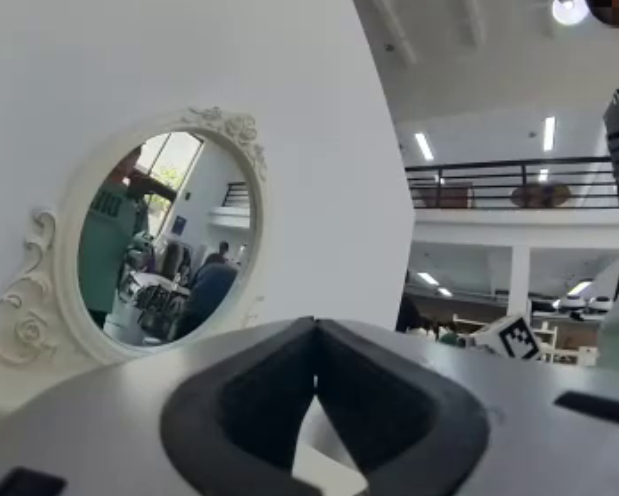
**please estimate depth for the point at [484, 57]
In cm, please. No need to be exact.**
404 centimeters.

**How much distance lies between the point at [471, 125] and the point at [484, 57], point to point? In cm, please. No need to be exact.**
~149 centimeters

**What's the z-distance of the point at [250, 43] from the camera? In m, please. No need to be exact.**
Roughly 0.67 meters from the viewpoint.

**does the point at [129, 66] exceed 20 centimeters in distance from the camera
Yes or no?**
yes

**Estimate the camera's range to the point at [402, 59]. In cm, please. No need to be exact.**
I'd estimate 483 centimeters.

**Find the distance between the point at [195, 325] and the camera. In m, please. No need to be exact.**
Looks like 0.72 meters.

